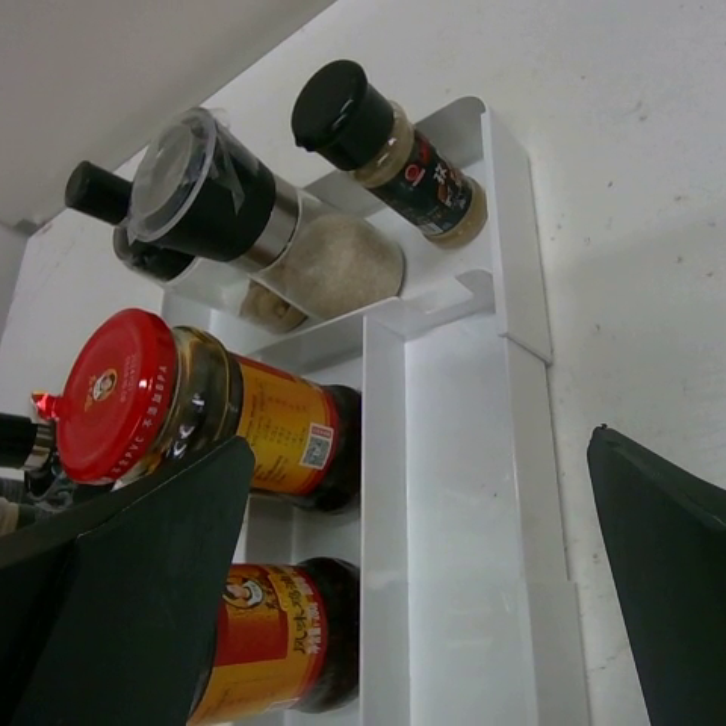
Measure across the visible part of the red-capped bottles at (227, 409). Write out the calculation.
True size ≈ 12.3 cm
Edge pixels: (64, 390), (360, 426)
Apparent size = √((360 − 64)² + (426 − 390)²) = 298 px
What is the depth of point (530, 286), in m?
0.268
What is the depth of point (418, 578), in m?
0.273
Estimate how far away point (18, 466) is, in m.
0.267
